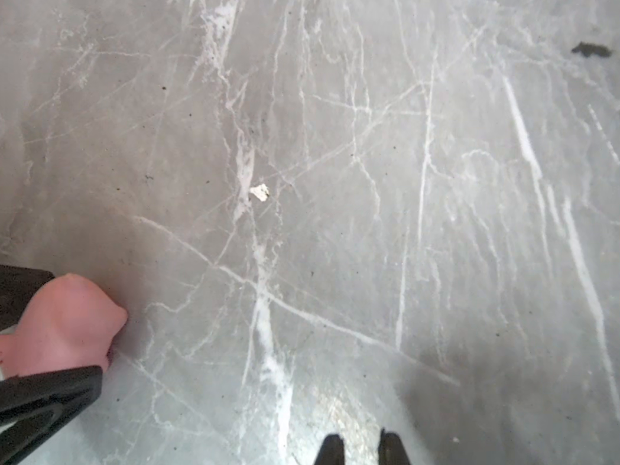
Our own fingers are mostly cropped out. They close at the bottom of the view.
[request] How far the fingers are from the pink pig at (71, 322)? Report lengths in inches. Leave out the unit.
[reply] 4.4
